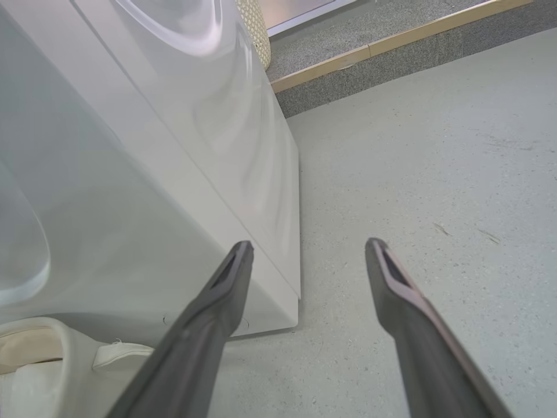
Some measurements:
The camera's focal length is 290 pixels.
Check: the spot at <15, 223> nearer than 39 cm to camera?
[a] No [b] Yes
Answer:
b
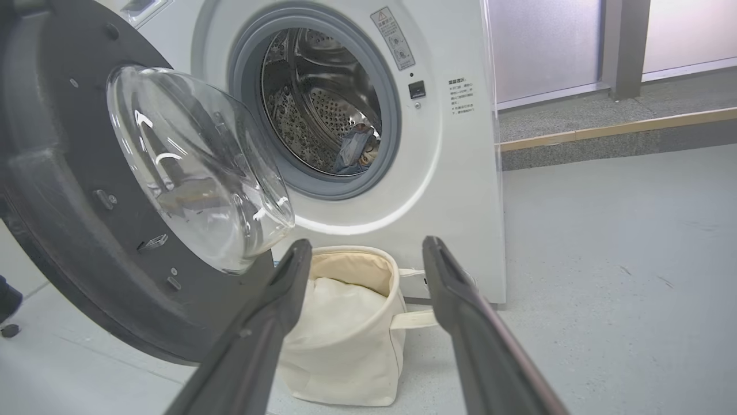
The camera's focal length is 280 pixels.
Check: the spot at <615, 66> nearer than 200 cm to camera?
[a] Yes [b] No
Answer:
a
